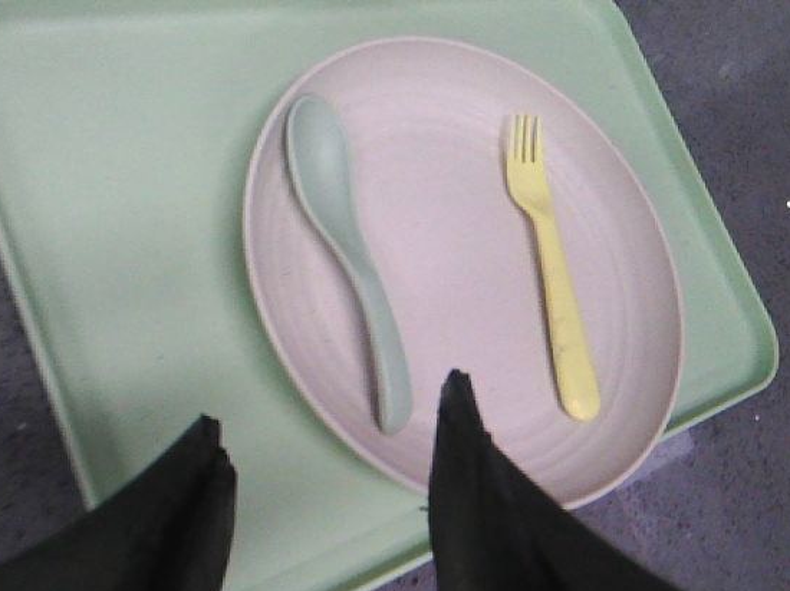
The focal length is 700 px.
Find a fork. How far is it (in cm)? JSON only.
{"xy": [527, 185], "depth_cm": 36.6}
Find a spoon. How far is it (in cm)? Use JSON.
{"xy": [316, 139], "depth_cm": 30.0}
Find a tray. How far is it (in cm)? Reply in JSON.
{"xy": [109, 115], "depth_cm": 28.7}
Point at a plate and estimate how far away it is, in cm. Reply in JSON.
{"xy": [425, 106], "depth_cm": 35.6}
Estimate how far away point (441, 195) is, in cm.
34.4
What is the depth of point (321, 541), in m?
0.27
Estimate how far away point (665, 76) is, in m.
0.45
